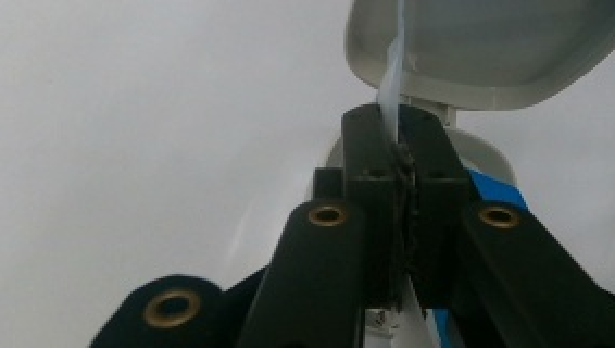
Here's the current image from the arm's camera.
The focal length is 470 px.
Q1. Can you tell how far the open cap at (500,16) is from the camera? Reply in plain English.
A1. The estimated depth of the open cap at (500,16) from the camera is 0.129 m.

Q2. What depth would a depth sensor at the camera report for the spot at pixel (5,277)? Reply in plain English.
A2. The spot at pixel (5,277) is at a depth of 0.241 m.

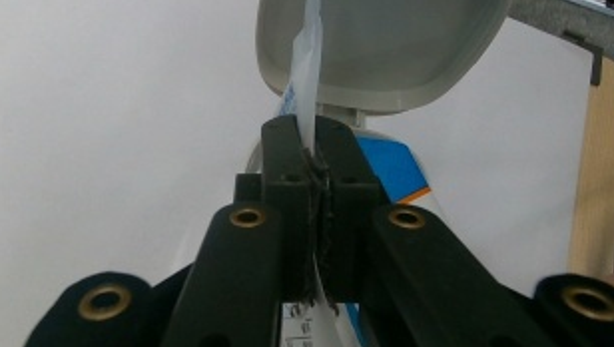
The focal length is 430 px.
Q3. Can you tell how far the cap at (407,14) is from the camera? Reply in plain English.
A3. The estimated depth of the cap at (407,14) from the camera is 0.140 m.

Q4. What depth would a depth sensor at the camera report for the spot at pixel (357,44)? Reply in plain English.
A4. The spot at pixel (357,44) is at a depth of 0.153 m.

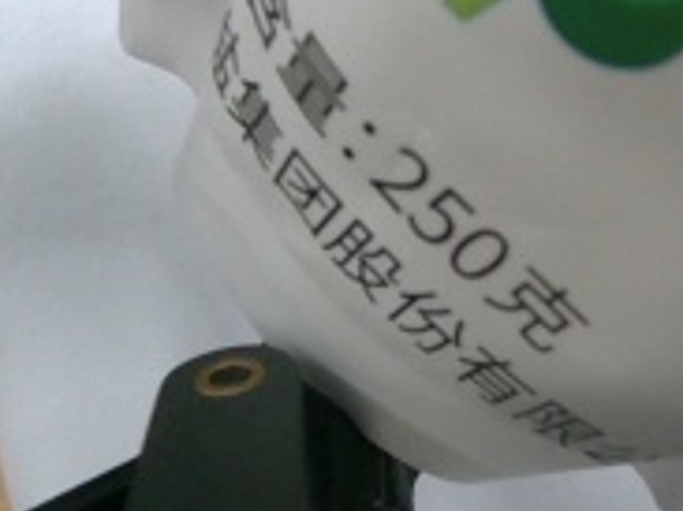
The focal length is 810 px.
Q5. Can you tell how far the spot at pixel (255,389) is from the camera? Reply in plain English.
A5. The estimated depth of the spot at pixel (255,389) from the camera is 0.078 m.

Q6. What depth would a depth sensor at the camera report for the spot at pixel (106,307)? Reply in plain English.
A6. The spot at pixel (106,307) is at a depth of 0.212 m.

